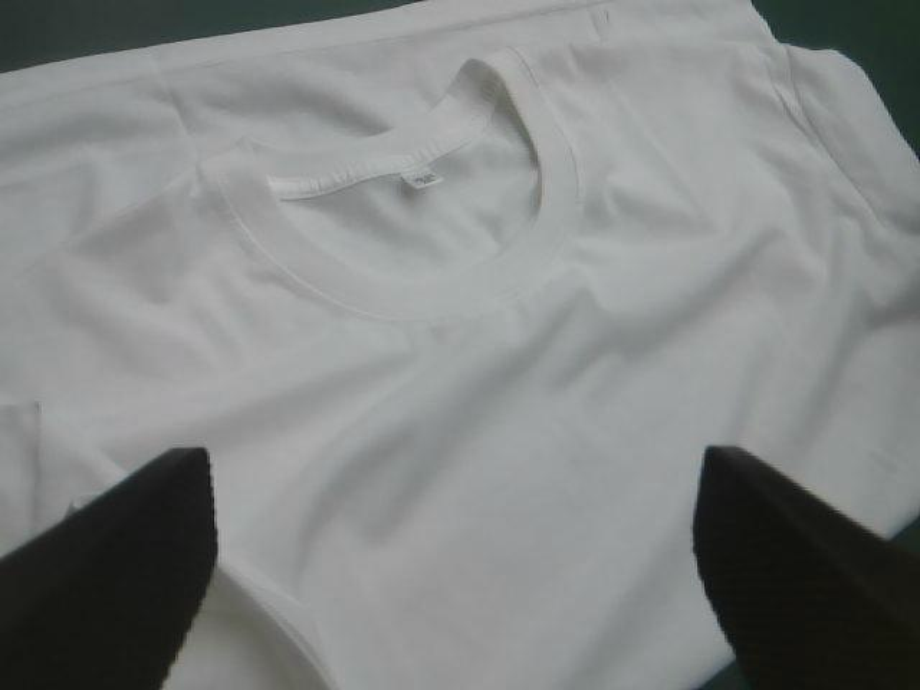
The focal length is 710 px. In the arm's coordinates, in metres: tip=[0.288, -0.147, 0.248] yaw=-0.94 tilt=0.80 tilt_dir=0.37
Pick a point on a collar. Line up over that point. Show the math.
Collar: pixel (417, 295)
Spot straight below the gripper: (347, 567)
Error right in the image ≈ 0.028 m
Error up in the image ≈ 0.116 m
Image right, in the arm's axes = (cos(yaw), sin(yaw)) = (cos(-0.94), sin(-0.94)) = (0.590, -0.808)
Image up, in the arm's axes = (-sin(yaw), cos(yaw)) = (0.808, 0.590)
Move = error right × image right + error up × image up = 0.028 × (0.590, -0.808) + 0.116 × (0.808, 0.590) = (0.110, 0.046) m
Target = tip + move = (0.288, -0.147) + (0.110, 0.046) = (0.398, -0.101) m
Length of the move = √(0.110² + 0.046²) = 0.119 m
Lined up already (within 0.02 m)? 0.119 ≥ 0.02, so no
